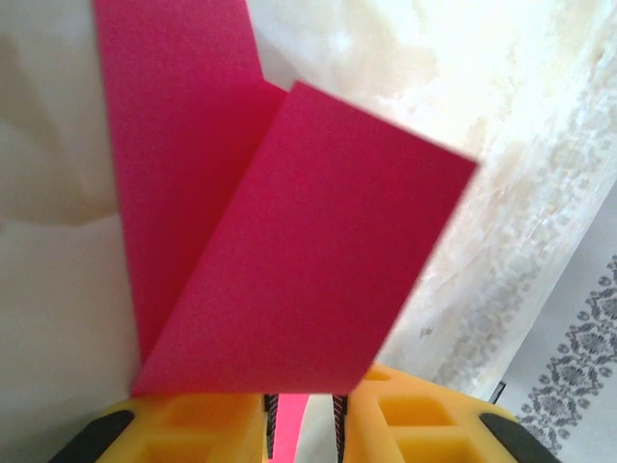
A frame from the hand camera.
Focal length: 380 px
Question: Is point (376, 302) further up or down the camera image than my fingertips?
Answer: up

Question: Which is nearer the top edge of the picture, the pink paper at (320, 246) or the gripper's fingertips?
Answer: the pink paper at (320, 246)

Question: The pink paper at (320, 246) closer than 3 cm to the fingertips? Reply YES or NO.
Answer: NO

